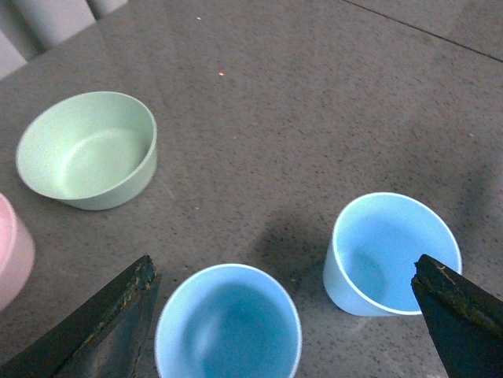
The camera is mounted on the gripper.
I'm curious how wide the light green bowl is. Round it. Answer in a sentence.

The light green bowl has a width of 11 cm.

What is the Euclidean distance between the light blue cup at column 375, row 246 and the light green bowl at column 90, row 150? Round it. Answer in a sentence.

Measured in 3D, the distance from the light blue cup at column 375, row 246 to the light green bowl at column 90, row 150 is 28 cm.

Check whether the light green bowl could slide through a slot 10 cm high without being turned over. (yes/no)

Yes

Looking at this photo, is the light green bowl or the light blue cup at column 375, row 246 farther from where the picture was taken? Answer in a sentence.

Of the light green bowl and the light blue cup at column 375, row 246, the more distant from the viewpoint is the light green bowl.

